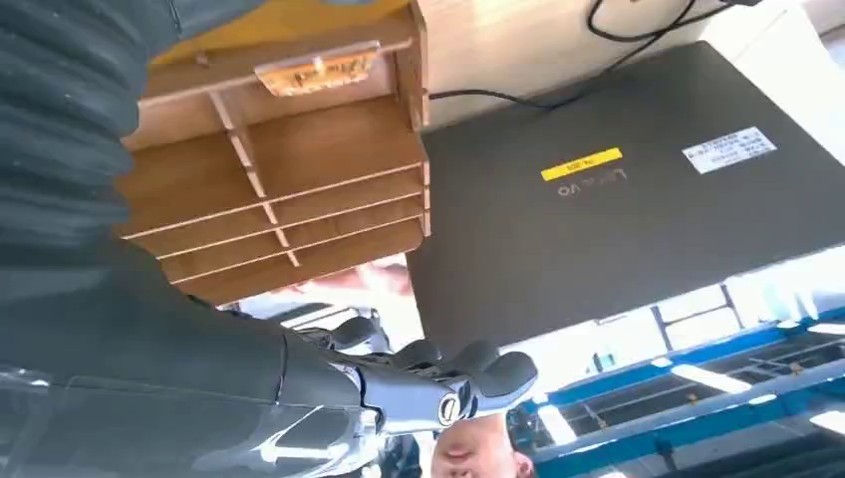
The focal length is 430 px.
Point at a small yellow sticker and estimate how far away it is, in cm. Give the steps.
Pixel: (581, 164)
Opposite edges: (543, 176), (620, 151)
Apparent span = sqrt((620 - 543)^2 + (176 - 151)^2) = 81 px
True span: about 7.7 cm
Distance = focal length * true span / apparent span = 430 * 7.7 / 81 = 40.9 cm
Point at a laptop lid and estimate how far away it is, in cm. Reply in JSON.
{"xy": [638, 190], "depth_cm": 38.8}
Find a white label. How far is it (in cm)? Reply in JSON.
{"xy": [732, 149], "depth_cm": 38.5}
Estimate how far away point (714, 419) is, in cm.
388.3
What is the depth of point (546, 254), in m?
0.378
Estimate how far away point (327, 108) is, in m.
0.279
